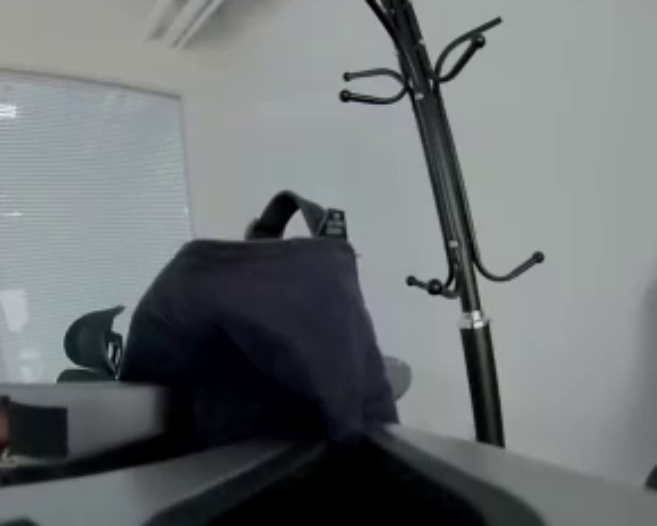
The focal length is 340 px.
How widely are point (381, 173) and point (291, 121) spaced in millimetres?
631

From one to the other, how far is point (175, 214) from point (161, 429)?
1.956m

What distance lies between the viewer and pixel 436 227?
47.27 inches

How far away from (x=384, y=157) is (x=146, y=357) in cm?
130.4

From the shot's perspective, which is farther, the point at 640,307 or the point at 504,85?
the point at 504,85

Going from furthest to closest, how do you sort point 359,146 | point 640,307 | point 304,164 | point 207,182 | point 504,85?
point 207,182 > point 304,164 > point 359,146 > point 504,85 > point 640,307

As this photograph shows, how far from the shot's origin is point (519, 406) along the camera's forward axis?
1.030 metres

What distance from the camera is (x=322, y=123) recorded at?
1.518 m

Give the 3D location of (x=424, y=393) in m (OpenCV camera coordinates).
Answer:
(0.380, 0.522, 1.288)

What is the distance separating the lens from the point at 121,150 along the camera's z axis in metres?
1.714

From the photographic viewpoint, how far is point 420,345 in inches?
50.55

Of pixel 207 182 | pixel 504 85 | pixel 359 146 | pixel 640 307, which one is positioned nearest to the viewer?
pixel 640 307

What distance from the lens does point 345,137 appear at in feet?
4.719

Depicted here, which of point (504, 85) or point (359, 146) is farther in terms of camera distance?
point (359, 146)

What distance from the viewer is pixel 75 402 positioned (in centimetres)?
10.7

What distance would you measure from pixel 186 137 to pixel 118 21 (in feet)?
3.042

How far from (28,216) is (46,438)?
1.908 meters

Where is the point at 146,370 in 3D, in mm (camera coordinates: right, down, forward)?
(-81, 48, 139)

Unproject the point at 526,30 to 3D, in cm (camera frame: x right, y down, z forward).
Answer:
(64.5, -76.3, 88.5)

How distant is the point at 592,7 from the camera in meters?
0.730

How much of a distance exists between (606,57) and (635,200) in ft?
1.441

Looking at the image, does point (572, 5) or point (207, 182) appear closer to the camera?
point (572, 5)

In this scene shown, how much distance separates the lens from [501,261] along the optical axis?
41.30 inches
